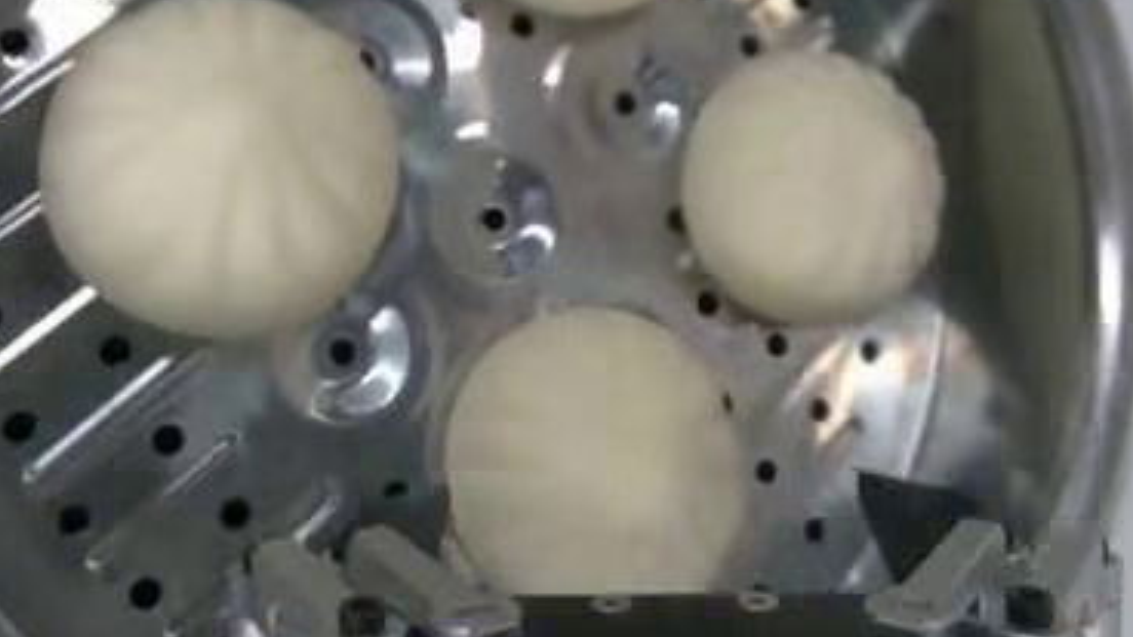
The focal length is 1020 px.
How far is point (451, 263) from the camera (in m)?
0.255
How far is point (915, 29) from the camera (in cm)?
27.7
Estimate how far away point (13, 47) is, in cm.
23.2
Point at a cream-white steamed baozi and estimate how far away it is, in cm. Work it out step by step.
Location: (220, 152)
Edges: (63, 87), (380, 245)
Span in the image = √((380 − 63)² + (245 − 87)²) = 354 px
Real span ≈ 6.8 cm
Distance = focal length × real span / span in the image = 1020 × 6.8 / 354 = 19.6 cm
